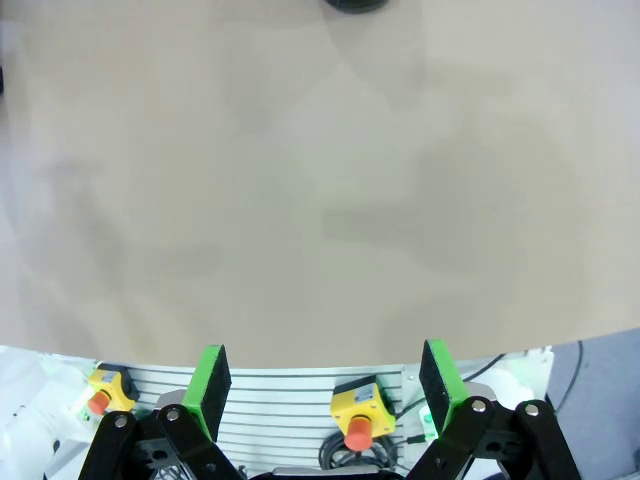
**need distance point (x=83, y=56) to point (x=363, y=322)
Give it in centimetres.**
Roughly 39 centimetres.

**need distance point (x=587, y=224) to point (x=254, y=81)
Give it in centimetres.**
Roughly 32 centimetres.

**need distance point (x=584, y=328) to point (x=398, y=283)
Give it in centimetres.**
Roughly 21 centimetres.

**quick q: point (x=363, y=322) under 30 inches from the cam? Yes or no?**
Yes.

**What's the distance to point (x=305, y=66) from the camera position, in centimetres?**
26 centimetres.

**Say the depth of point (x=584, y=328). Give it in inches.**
Close to 12 inches.

